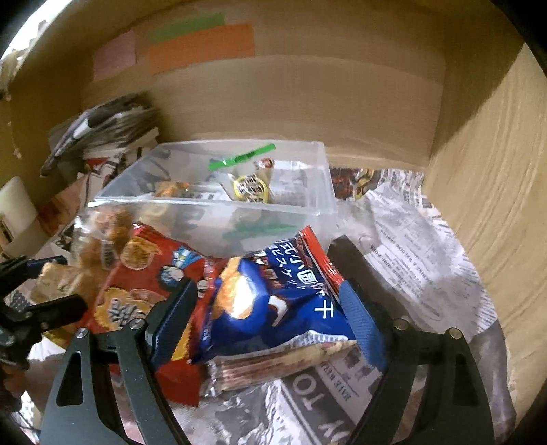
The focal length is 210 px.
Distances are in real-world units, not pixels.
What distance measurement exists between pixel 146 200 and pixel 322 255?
0.158 m

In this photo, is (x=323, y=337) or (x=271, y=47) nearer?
(x=323, y=337)

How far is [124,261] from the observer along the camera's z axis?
12.1 centimetres

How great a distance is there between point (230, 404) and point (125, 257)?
0.126 meters

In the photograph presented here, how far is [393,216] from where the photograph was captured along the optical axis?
0.867 ft

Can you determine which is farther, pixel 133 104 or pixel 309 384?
pixel 133 104

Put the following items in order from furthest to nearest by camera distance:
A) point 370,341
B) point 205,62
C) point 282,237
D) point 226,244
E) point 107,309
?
point 205,62 > point 226,244 > point 282,237 > point 107,309 > point 370,341

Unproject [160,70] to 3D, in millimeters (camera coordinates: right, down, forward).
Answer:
(-195, -288, 270)

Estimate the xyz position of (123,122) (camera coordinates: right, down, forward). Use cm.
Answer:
(-23.1, -16.9, 25.2)

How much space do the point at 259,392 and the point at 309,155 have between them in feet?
0.874

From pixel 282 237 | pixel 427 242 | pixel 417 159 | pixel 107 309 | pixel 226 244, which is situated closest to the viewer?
pixel 107 309

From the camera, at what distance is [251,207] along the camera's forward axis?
0.160m

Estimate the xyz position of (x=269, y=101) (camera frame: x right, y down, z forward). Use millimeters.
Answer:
(4, -203, 297)

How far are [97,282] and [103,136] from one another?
0.284 meters

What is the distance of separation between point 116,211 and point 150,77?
0.313 m

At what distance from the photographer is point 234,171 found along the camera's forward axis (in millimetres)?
225

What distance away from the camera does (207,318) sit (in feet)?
0.351

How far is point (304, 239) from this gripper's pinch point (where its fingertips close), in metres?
0.043

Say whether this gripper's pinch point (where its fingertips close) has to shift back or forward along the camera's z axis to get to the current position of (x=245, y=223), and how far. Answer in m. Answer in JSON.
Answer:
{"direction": "forward", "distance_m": 0.045}

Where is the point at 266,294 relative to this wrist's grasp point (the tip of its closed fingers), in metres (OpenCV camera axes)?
(-0.001, -0.004, -0.028)

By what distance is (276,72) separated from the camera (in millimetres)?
262

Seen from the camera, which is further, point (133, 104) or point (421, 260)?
point (133, 104)

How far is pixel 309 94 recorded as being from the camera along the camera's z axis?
0.910ft

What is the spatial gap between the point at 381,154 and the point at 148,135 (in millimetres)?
417

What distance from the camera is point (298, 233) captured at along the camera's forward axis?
158mm

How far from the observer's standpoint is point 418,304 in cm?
15.8

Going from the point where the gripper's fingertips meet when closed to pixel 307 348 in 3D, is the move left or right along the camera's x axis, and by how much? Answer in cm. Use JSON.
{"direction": "right", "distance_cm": 2.5}
